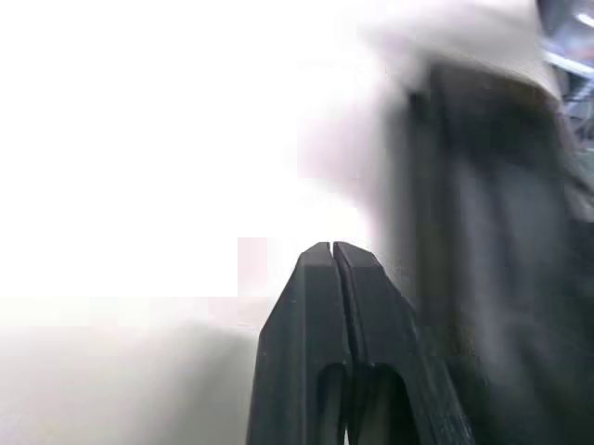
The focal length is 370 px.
what is distance of point column 267, row 332 to the camera
[centimeters] Digits only.
Answer:
6.6
Compute the norm of the vector from point column 295, row 283 to point column 331, row 279. [centimeters] Digits only.
Answer:
0.7
How far is point column 375, row 304 located from point column 267, row 332 (centimeters)? Digits only.
Answer:
2.0
is point column 388, row 325 further away than 10 centimeters from cam
True or false?
Answer:
False
Please tell me the depth of point column 331, row 279 as seen from the camera. [centimeters] Digits only.
Answer:
7.2
Estimate how far from the lens point column 375, row 304 is. [centimeters] Digits only.
Answer:
6.7
Can you estimate how far point column 357, row 335 is from point column 308, row 268 (centimeters)? Digits only.
Answer:
1.9
